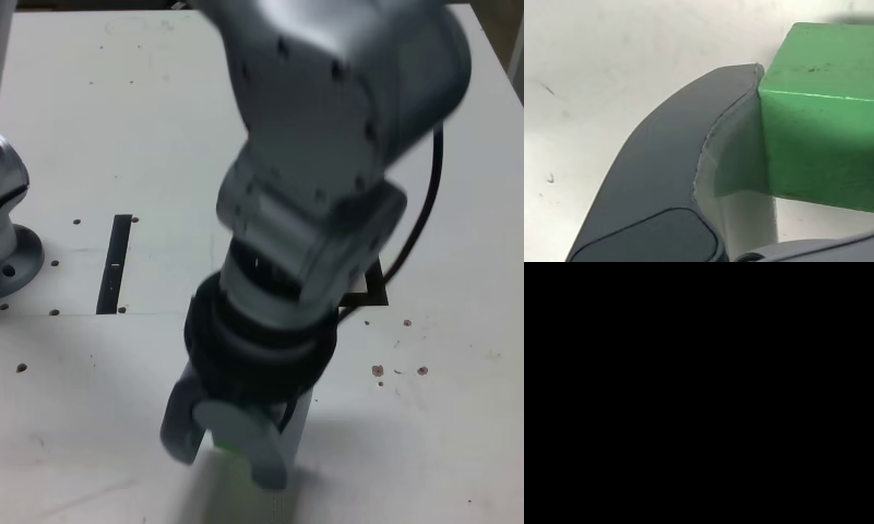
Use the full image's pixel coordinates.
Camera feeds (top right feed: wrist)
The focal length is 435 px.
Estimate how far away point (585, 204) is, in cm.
28.4
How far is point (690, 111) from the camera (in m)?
0.10
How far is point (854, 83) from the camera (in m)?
0.10
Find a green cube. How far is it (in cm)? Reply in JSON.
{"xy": [844, 115], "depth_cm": 10.2}
